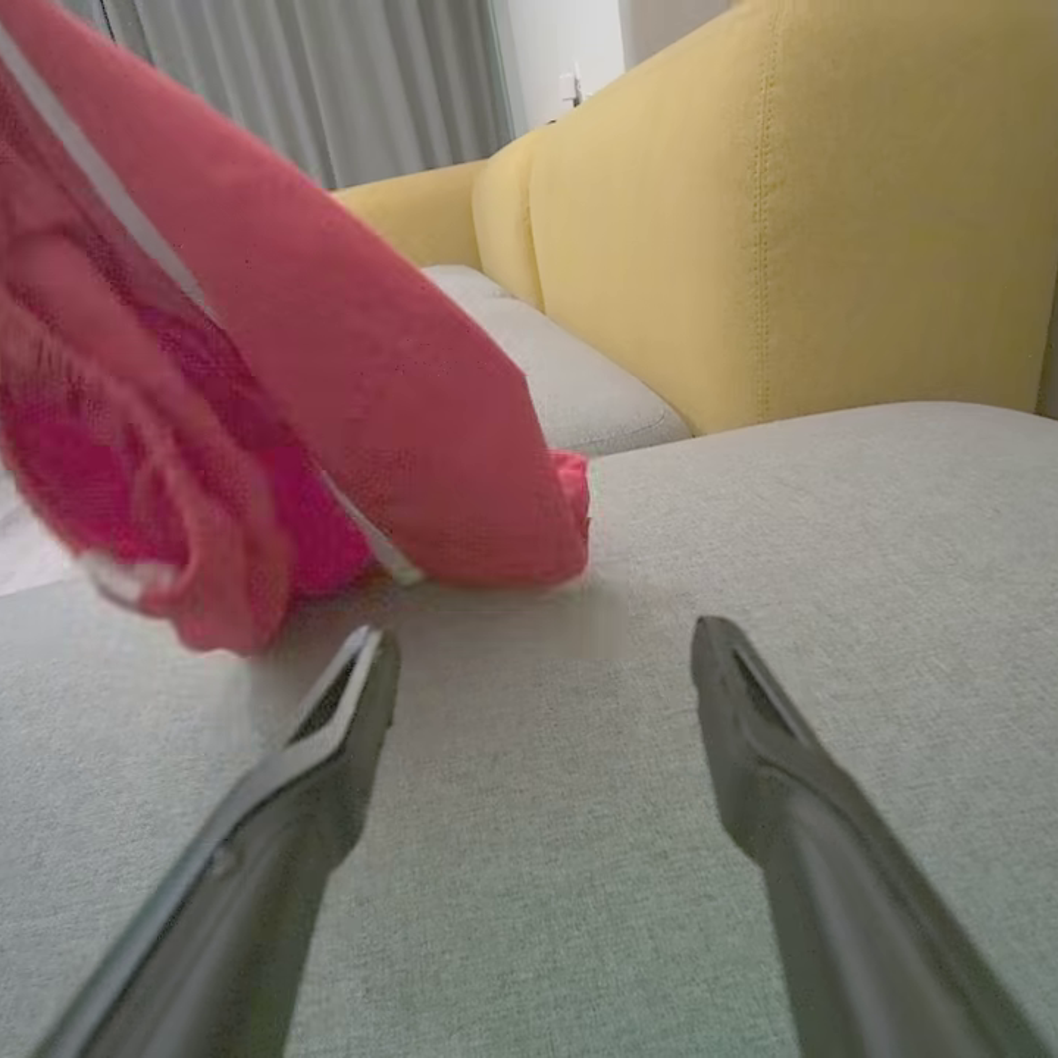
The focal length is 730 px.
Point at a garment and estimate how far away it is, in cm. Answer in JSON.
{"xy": [269, 428], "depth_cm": 26.2}
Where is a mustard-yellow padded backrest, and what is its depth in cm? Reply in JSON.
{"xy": [798, 193], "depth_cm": 57.6}
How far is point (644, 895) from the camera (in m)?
0.206
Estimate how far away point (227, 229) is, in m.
0.210
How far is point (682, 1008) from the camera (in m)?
0.180
